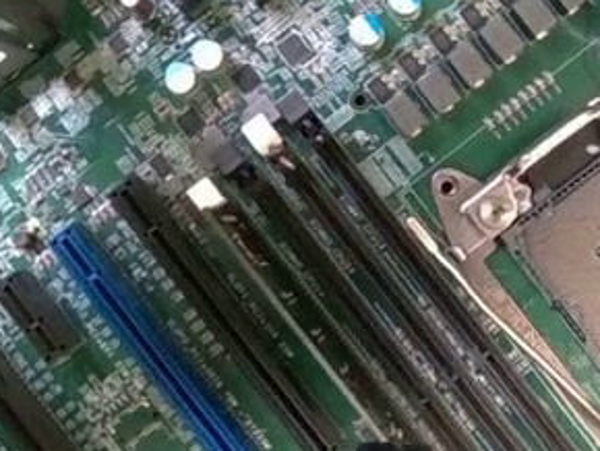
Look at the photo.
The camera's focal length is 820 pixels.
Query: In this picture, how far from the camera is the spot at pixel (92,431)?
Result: Around 22.6 cm
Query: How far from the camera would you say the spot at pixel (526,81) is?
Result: Around 21.1 cm
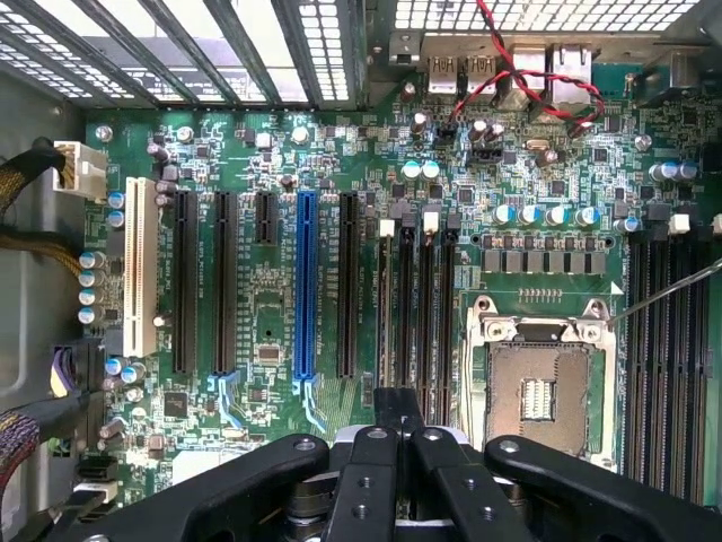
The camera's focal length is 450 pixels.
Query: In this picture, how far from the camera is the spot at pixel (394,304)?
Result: Around 22.0 cm
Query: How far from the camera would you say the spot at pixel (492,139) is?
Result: Around 21.8 cm
